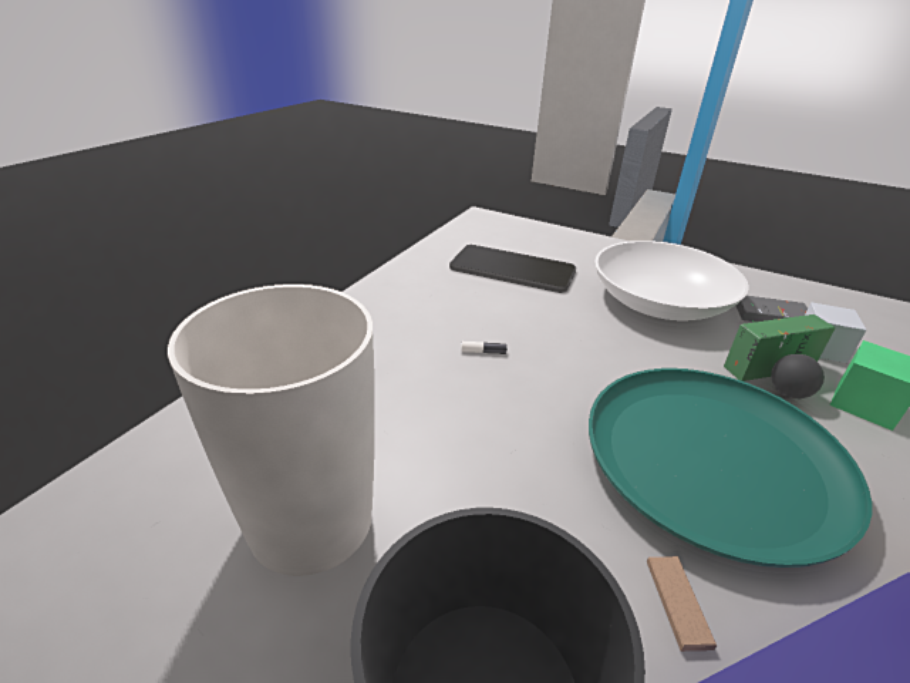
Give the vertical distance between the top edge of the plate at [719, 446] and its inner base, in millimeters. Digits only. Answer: 14
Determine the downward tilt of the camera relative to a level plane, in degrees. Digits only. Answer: 34
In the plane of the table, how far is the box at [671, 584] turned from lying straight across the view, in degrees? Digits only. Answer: 87
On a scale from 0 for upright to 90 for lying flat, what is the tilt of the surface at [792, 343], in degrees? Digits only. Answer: 0
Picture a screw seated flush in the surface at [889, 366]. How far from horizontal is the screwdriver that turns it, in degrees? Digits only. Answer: 89
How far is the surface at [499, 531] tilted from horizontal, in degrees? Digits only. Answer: 86
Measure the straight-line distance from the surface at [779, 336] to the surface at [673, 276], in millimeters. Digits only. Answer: 195
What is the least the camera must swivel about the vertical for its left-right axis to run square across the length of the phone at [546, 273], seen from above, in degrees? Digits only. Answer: 70
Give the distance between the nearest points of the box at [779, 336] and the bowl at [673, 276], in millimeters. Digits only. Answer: 45
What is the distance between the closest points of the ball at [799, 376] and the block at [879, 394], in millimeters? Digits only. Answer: 13
